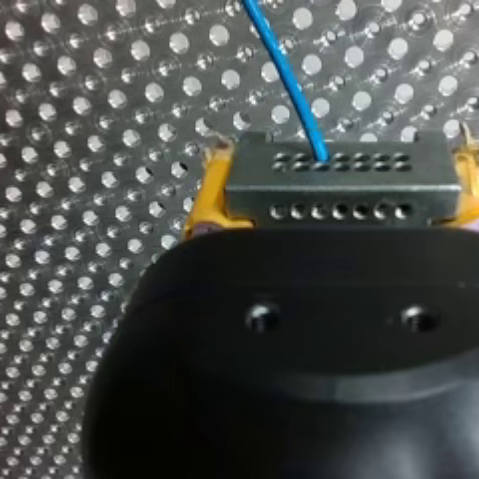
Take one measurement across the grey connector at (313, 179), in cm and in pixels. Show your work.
True size ≈ 4.7 cm
Opposite edges: (226, 179), (458, 179)
Apparent size = 458 − 226 = 232 px
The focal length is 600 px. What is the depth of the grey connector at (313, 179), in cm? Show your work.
Depth = focal length × true size ÷ apparent size = 600 × 4.7 ÷ 232 = 12.2 cm
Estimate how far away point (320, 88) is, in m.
0.28
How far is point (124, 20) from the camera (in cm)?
28.3
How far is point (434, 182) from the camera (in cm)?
11.8
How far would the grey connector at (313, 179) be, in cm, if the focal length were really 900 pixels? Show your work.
Depth = focal length × true size ÷ apparent size = 900 × 4.7 ÷ 232 = 18.2 cm
